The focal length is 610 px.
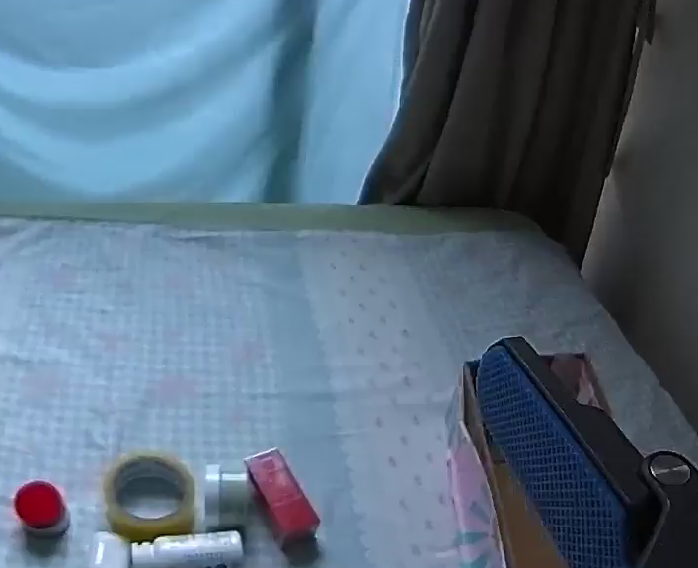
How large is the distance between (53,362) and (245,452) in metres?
0.28

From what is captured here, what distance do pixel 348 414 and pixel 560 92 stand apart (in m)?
0.75

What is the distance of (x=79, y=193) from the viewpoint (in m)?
1.20

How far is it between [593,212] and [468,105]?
1.282 feet

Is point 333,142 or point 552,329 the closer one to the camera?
point 552,329

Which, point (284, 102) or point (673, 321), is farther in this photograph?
point (284, 102)

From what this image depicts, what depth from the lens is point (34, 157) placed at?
113.0 centimetres

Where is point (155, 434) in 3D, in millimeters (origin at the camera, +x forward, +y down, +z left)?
(676, 182, 218)

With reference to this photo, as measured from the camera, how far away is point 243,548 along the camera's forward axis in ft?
1.94

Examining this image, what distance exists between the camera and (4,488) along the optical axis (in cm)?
56.6

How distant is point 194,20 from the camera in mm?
1044

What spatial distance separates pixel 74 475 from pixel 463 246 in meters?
0.73

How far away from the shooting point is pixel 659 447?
0.76 m

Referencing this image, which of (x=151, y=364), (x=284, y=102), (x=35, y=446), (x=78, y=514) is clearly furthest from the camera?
(x=284, y=102)

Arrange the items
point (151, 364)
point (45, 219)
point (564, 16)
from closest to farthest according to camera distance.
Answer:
point (151, 364) → point (45, 219) → point (564, 16)

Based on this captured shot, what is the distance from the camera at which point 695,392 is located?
953 millimetres

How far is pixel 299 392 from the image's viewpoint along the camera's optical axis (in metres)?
0.77

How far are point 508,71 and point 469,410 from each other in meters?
0.66

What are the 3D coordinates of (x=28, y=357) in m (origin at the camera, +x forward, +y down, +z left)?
(0.711, 0.109, 0.408)

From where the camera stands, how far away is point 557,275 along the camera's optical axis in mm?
1053

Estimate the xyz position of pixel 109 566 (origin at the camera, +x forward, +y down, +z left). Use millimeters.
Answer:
(521, 288, 216)

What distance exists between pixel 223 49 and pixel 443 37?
0.43 metres

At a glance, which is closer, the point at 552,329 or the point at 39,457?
the point at 39,457
